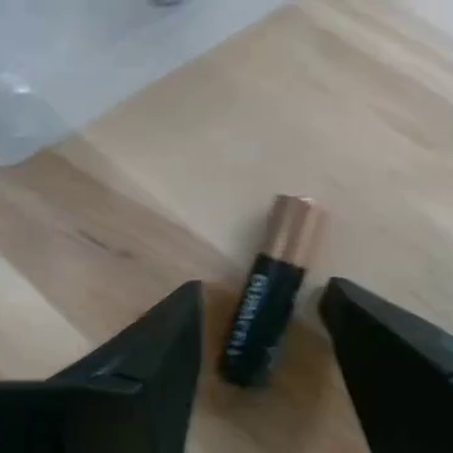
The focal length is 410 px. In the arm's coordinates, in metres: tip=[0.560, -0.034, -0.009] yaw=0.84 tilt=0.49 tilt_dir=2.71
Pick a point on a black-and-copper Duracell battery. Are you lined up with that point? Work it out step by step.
Black-and-copper Duracell battery: at (264, 312)
Going straight down, the gripper lands at: (273, 297)
Error right in the picture ≈ -0.002 m
Error up in the picture ≈ -0.003 m
Picture right, in the arm's axes = (cos(yaw), sin(yaw)) = (cos(0.84), sin(0.84)) = (0.667, 0.745)
Picture up, in the arm's axes = (-sin(yaw), cos(yaw)) = (-0.745, 0.667)
Move = error right * picture right + error up * picture up = -0.002 * (0.667, 0.745) + (-0.003) * (-0.745, 0.667) = (0.001, -0.003) m
Goal = tip + move = (0.560, -0.034) + (0.001, -0.003) = (0.561, -0.037) m
Distance to move = sqrt(0.001^2 + (-0.003)^2) = 0.003 m
Lined up (within 0.02 m)? 0.003 < 0.02, so yes
